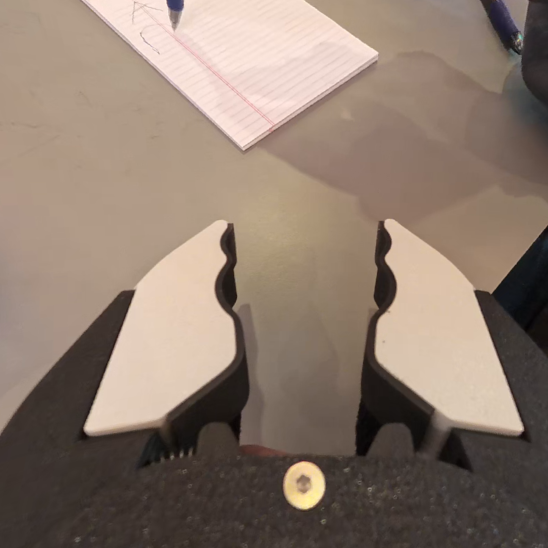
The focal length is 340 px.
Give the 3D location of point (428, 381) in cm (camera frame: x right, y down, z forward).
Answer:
(3.1, 2.1, 6.7)

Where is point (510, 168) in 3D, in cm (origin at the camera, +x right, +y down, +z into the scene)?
(15.1, -6.7, 19.7)

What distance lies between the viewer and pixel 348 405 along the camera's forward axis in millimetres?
161

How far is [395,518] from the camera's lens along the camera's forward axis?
47 millimetres

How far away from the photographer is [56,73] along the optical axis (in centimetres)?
24.0

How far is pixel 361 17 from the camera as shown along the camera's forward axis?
0.814 ft

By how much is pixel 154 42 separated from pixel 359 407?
0.27m

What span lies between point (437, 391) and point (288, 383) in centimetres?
10.8

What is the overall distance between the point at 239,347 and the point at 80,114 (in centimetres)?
22.3

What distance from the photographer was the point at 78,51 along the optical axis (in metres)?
0.25

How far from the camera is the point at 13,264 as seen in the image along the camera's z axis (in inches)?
7.64

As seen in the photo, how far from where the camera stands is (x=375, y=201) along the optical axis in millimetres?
195

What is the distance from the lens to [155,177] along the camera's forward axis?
0.21 metres

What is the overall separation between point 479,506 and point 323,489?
0.84 inches

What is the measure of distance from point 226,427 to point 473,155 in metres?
0.22

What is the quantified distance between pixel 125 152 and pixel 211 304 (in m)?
0.17

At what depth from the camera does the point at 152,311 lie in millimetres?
89

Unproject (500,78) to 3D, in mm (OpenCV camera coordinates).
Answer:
(166, -143, 222)
